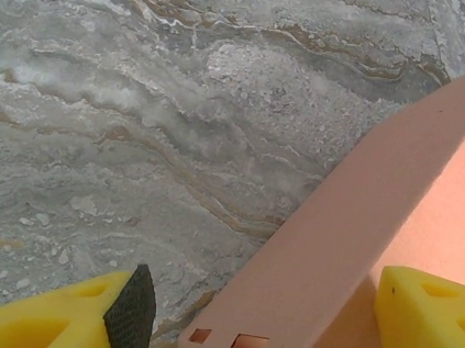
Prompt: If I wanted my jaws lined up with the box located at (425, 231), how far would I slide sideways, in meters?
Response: Right: 0.041 m

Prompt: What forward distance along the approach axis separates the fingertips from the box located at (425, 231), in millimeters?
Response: 17 mm

